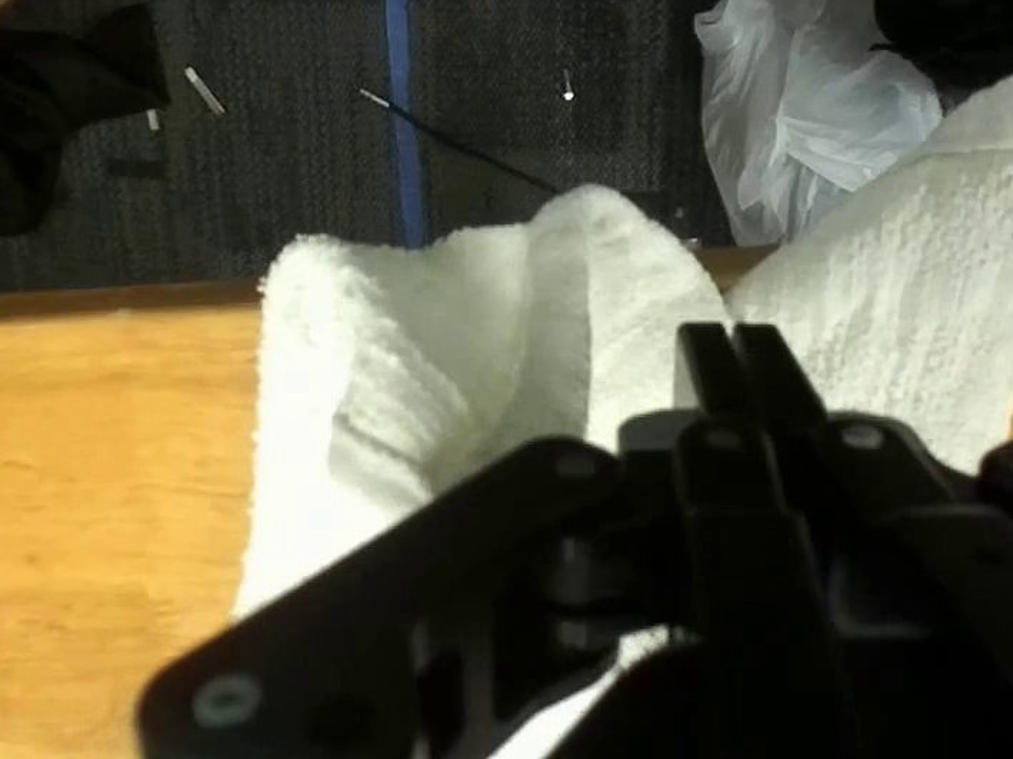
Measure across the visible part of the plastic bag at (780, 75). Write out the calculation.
Real span: about 19.4 cm
Opposite edges: (702, 121), (875, 20)
Apparent span = sqrt((875 - 702)^2 + (121 - 20)^2) = 200 px
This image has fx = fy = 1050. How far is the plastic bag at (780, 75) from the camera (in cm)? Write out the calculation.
Depth = focal length * real span / apparent span = 1050 * 19.4 / 200 = 101.8 cm
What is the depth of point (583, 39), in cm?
116.3
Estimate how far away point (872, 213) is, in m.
0.194
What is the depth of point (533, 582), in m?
0.110
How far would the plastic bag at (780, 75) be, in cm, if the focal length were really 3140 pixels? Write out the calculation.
Depth = focal length * real span / apparent span = 3140 * 19.4 / 200 = 304.6 cm
